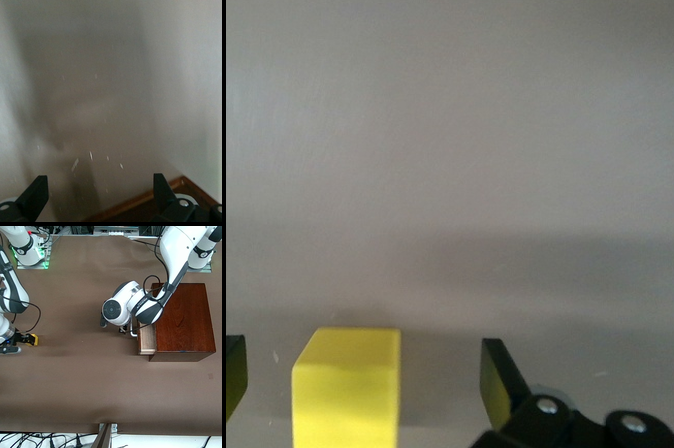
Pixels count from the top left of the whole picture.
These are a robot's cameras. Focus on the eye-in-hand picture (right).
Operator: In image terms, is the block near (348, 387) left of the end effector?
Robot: Yes.
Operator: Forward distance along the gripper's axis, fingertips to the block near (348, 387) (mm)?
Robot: 18
